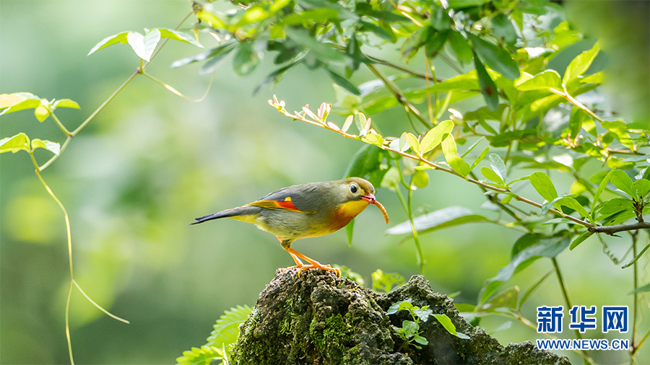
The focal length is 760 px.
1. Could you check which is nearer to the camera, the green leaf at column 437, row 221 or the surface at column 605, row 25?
surface at column 605, row 25
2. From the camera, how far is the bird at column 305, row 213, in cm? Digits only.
53.0
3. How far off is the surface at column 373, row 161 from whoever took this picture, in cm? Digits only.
54.3
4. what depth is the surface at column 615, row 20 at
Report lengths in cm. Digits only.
29.3
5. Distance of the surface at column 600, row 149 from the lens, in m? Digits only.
0.500
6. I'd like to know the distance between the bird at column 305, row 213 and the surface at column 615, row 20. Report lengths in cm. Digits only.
28.1
